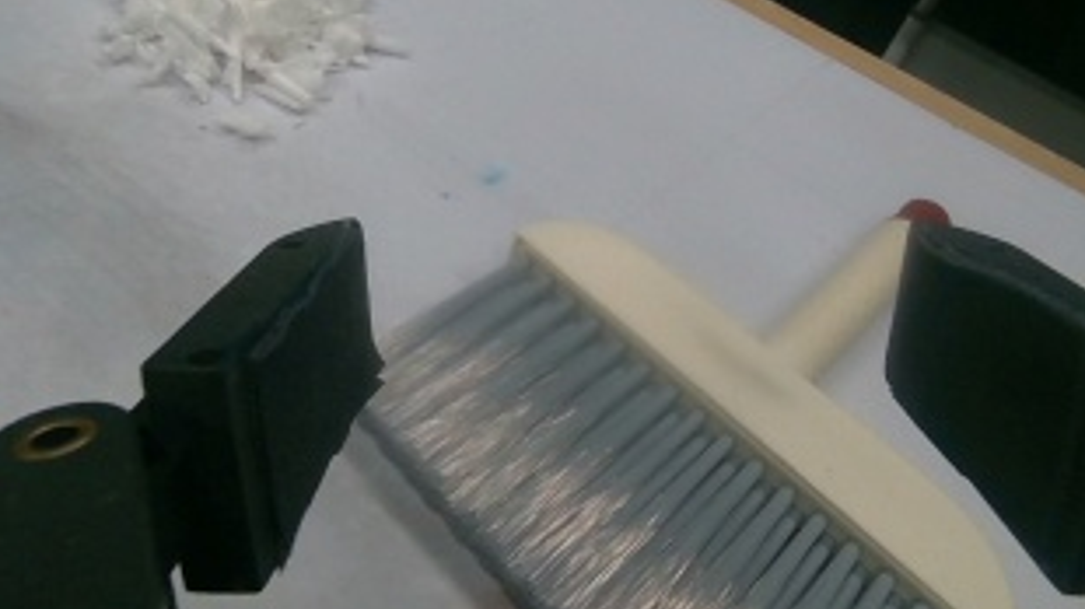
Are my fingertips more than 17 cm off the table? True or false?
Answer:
False
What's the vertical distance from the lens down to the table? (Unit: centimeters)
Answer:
17.0 cm
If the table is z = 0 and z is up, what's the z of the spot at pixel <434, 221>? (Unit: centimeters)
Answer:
0.0 cm
